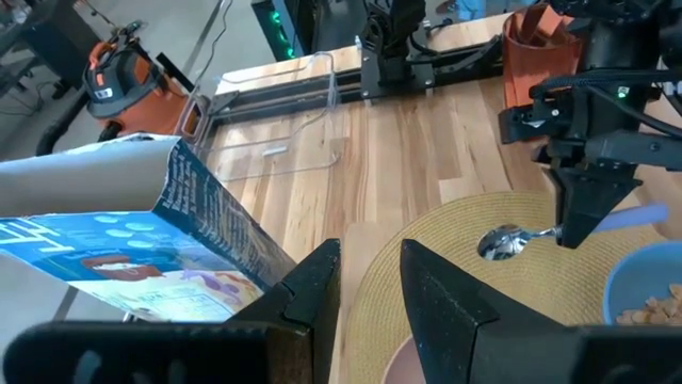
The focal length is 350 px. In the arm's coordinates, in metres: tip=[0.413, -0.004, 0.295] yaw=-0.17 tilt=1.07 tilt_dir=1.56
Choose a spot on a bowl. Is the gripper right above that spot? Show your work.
Bowl: at (647, 271)
Where the gripper would land: below the image
Error right in the image ≈ 0.209 m
Error up in the image ≈ 0.096 m
Image right, in the arm's axes = (cos(yaw), sin(yaw)) = (cos(-0.17), sin(-0.17)) = (0.986, -0.169)
Image up, in the arm's axes = (-sin(yaw), cos(yaw)) = (0.169, 0.986)
Move = error right × image right + error up × image up = 0.209 × (0.986, -0.169) + 0.096 × (0.169, 0.986) = (0.222, 0.059) m
Goal = tip + move = (0.413, -0.004) + (0.222, 0.059) = (0.635, 0.055) m
Distance to move = √(0.222² + 0.059²) = 0.230 m
Lined up (within 0.02 m)? 0.230 ≥ 0.02, so no
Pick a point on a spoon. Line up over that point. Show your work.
Spoon: at (503, 243)
Where the gripper would land: below the image
Error right in the image ≈ 0.089 m
Error up in the image ≈ 0.129 m
Image right, in the arm's axes = (cos(yaw), sin(yaw)) = (cos(-0.17), sin(-0.17)) = (0.986, -0.169)
Image up, in the arm's axes = (-sin(yaw), cos(yaw)) = (0.169, 0.986)
Move = error right × image right + error up × image up = 0.089 × (0.986, -0.169) + 0.129 × (0.169, 0.986) = (0.110, 0.112) m
Goal = tip + move = (0.413, -0.004) + (0.110, 0.112) = (0.523, 0.108) m
Distance to move = √(0.110² + 0.112²) = 0.157 m
Lined up before the move (within 0.02 m)? 0.157 ≥ 0.02, so no
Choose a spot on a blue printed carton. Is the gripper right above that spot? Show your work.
Blue printed carton: at (126, 222)
Where the gripper would land: below the image
Error right in the image ≈ -0.175 m
Error up in the image ≈ 0.078 m
Image right, in the arm's axes = (cos(yaw), sin(yaw)) = (cos(-0.17), sin(-0.17)) = (0.986, -0.169)
Image up, in the arm's axes = (-sin(yaw), cos(yaw)) = (0.169, 0.986)
Move = error right × image right + error up × image up = -0.175 × (0.986, -0.169) + 0.078 × (0.169, 0.986) = (-0.159, 0.106) m
Goal = tip + move = (0.413, -0.004) + (-0.159, 0.106) = (0.254, 0.102) m
Distance to move = √((-0.159)² + 0.106²) = 0.191 m
Lined up (within 0.02 m)? 0.191 ≥ 0.02, so no
